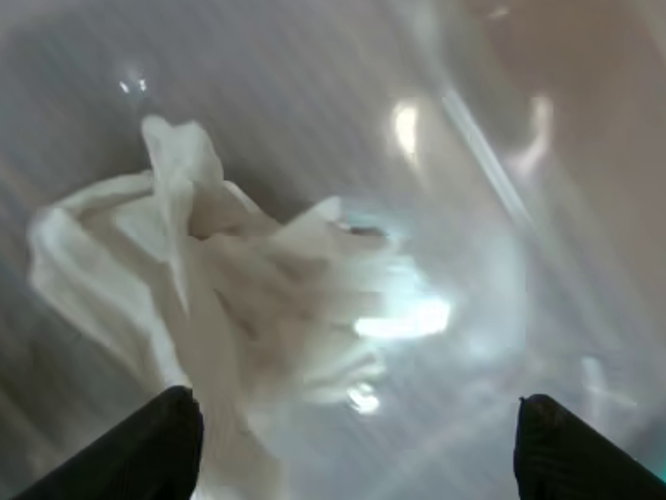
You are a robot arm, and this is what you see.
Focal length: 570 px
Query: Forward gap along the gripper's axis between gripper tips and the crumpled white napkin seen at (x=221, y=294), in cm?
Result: 6.7 cm
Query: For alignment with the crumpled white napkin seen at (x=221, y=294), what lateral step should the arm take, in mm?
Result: left 40 mm
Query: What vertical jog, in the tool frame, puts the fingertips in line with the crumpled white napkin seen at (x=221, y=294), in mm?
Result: down 20 mm
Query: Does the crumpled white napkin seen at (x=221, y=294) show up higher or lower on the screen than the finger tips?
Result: higher
